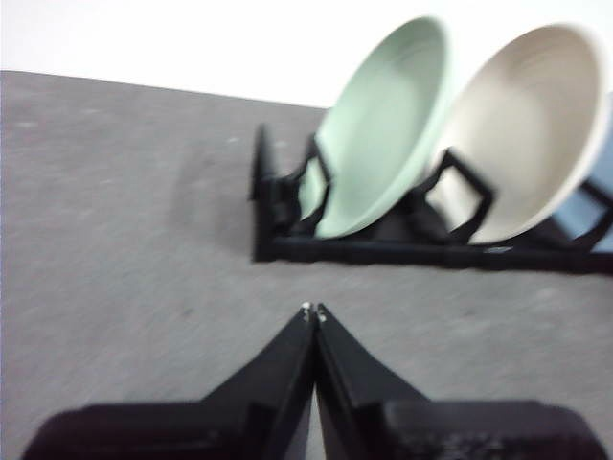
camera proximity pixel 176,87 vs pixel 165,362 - pixel 165,362
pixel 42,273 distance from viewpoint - 306 millimeters
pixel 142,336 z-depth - 276 millimeters
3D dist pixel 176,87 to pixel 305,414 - 695 millimeters
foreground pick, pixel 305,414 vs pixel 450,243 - pixel 305,414
